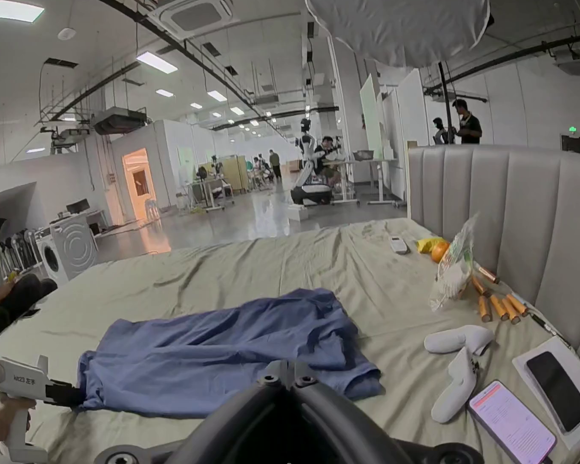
the point at 115,156 camera depth: 6.52 m
less depth (the point at 163,242 vs the point at 259,70): The point at 163,242
lens-to-point at 421,150 distance: 0.91 m
the point at 342,89 camera depth: 5.33 m
d(the point at 188,223, the point at 421,150): 4.87 m
Euclidean the point at 342,89–the point at 115,156: 7.22 m
the point at 188,223 distance to camera: 4.93 m
measured depth of the point at 326,121: 6.85 m
